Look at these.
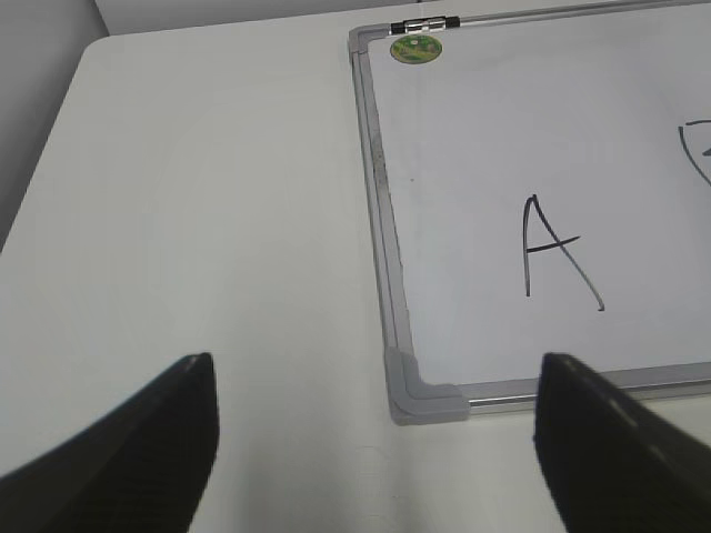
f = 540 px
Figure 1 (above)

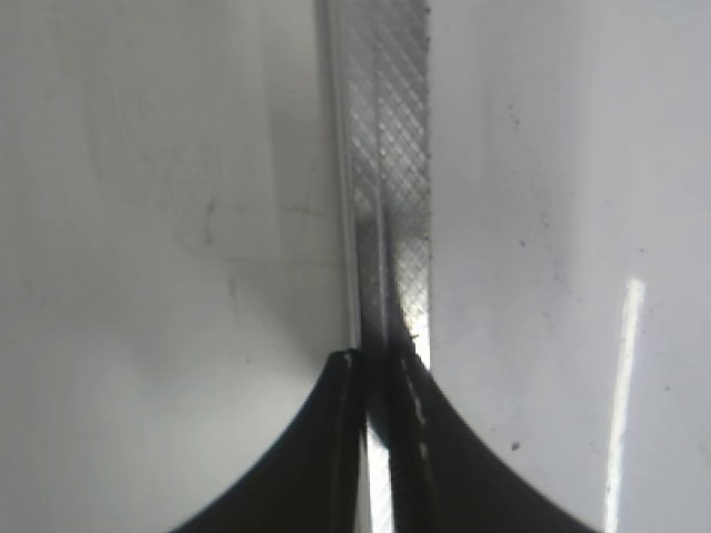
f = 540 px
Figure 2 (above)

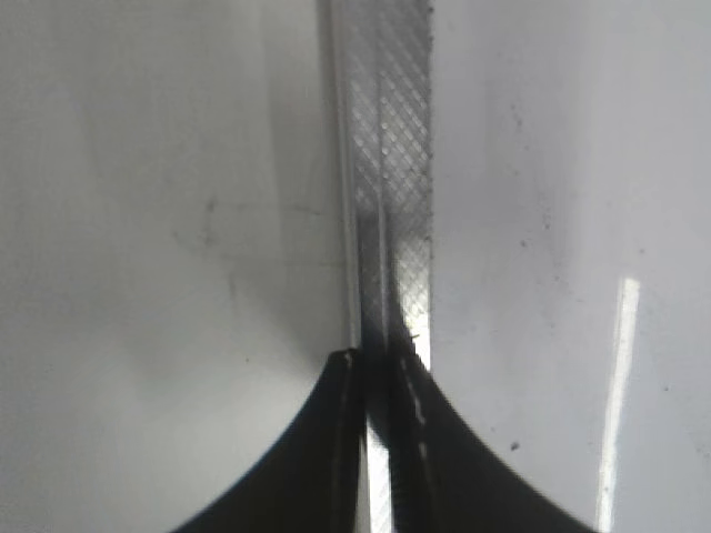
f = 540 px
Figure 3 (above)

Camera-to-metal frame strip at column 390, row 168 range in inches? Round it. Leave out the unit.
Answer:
4
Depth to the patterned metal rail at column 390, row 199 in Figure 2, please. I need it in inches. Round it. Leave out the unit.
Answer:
4
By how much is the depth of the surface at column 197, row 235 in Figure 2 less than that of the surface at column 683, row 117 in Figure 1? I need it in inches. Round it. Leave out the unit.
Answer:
15
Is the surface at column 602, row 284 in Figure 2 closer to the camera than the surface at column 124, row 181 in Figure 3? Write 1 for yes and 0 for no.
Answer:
0
